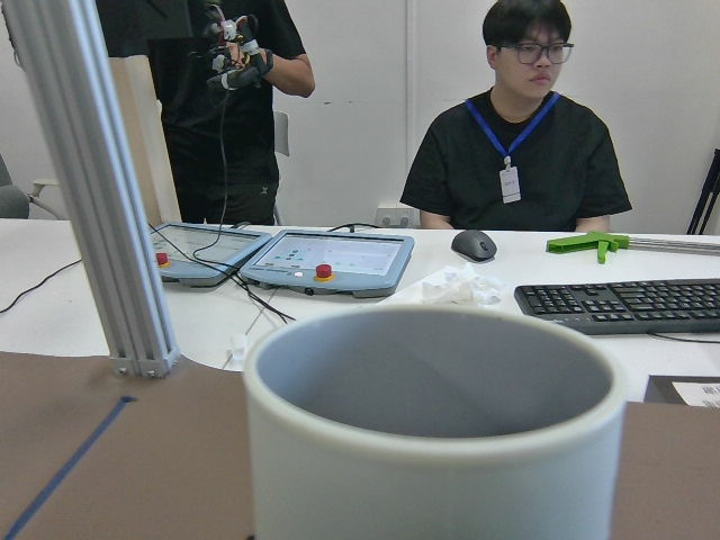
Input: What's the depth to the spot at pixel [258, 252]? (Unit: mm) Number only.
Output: 1038
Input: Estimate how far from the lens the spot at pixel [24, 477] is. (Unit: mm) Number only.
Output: 441
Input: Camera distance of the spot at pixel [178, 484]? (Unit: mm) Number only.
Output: 428
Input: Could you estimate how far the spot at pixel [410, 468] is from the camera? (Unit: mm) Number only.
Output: 84
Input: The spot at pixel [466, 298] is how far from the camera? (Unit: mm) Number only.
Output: 859
